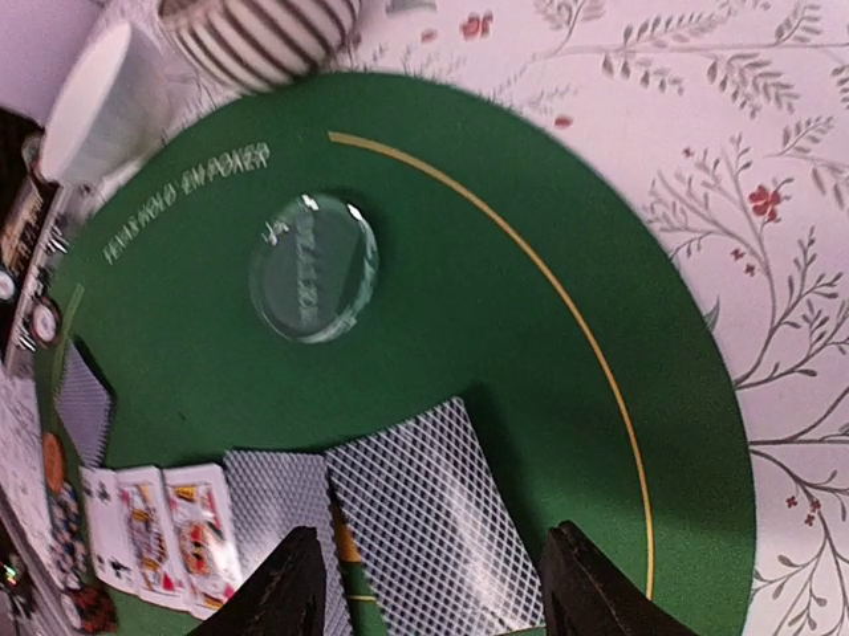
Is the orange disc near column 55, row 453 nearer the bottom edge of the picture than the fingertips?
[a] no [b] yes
a

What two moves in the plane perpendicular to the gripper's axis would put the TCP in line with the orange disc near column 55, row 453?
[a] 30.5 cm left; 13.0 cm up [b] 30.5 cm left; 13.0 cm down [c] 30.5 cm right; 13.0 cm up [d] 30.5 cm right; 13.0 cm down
b

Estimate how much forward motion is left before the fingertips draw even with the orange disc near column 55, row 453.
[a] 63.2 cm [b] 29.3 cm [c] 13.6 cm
c

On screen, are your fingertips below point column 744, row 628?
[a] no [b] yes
a

